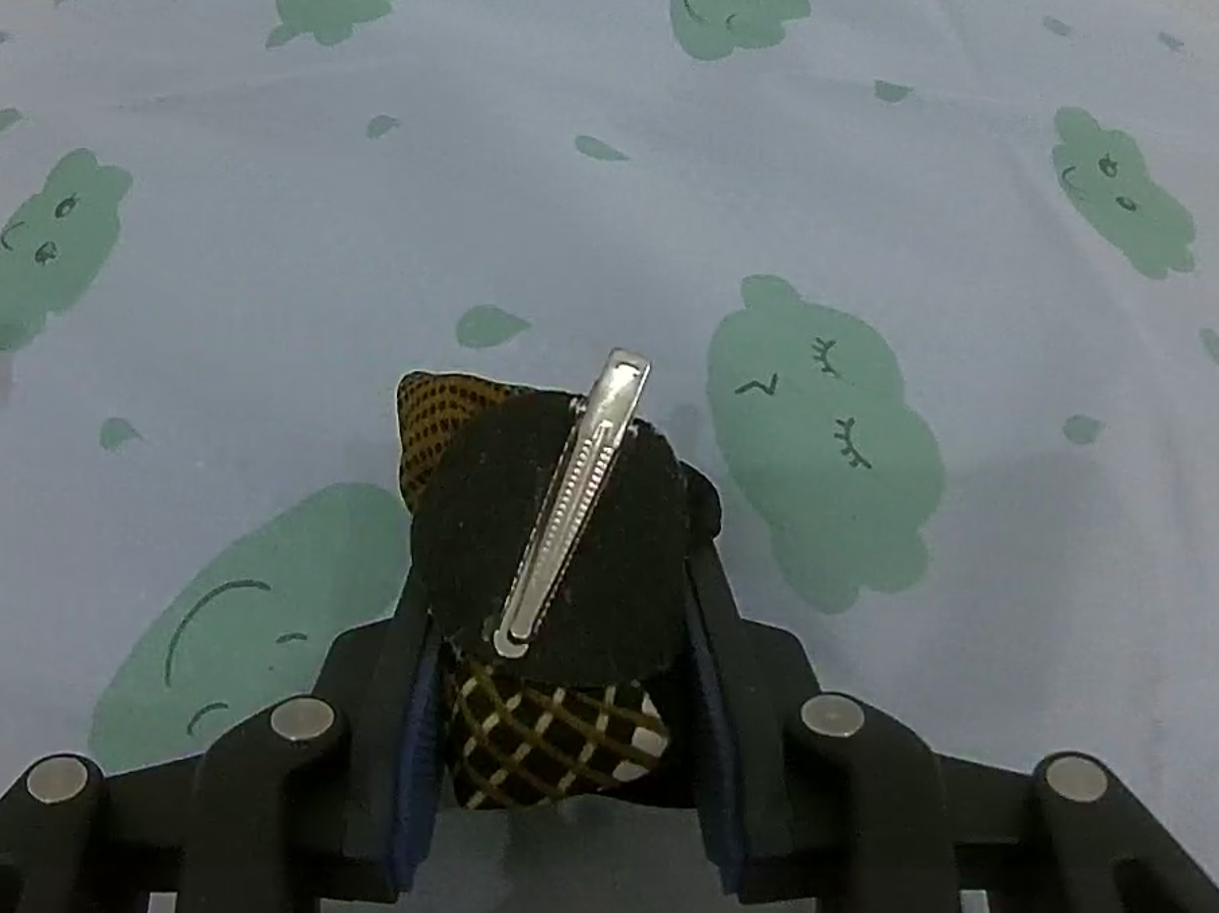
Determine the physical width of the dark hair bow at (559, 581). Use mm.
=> 31
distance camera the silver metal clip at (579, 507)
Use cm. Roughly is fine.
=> 10
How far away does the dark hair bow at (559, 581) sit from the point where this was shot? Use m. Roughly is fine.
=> 0.09
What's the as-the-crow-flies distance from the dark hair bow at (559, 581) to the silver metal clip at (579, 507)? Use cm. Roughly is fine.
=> 1
